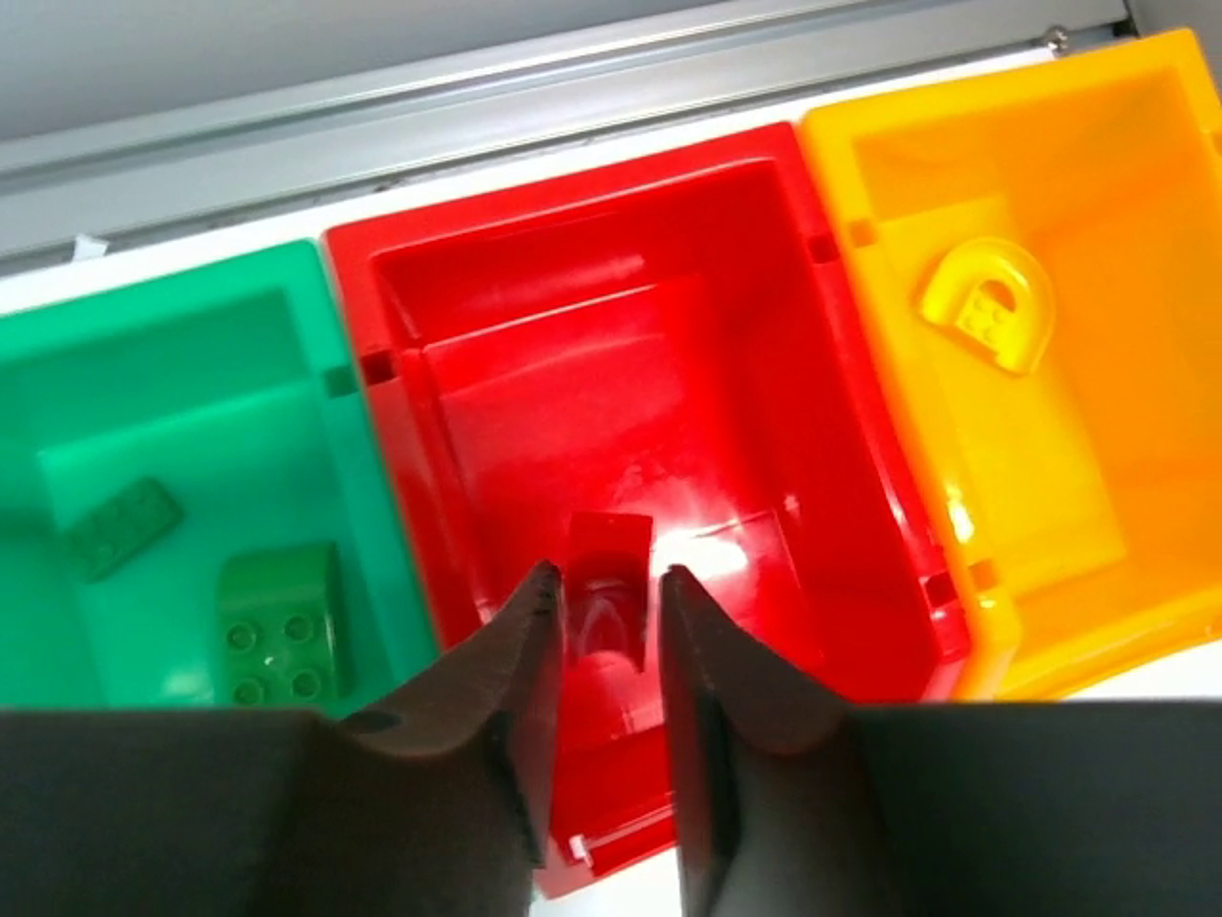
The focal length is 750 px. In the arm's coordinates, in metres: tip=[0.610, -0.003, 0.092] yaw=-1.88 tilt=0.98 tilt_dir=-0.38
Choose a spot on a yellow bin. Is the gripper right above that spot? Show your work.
Yellow bin: pixel (1024, 214)
Spot straight below the gripper: (610, 581)
Gap right in the image ≈ 0.162 m
Gap up in the image ≈ 0.128 m
Image right, in the arm's axes = (cos(yaw), sin(yaw)) = (cos(-1.88), sin(-1.88)) = (-0.304, -0.953)
Image up, in the arm's axes = (-sin(yaw), cos(yaw)) = (0.953, -0.304)
Move = gap right * image right + gap up * image up = 0.162 * (-0.304, -0.953) + 0.128 * (0.953, -0.304) = (0.073, -0.193) m
Goal = tip + move = (0.610, -0.003) + (0.073, -0.193) = (0.683, -0.196) m
Distance to move = sqrt(0.073^2 + (-0.193)^2) = 0.206 m
Lined up (within 0.02 m)? 0.206 >= 0.02, so no
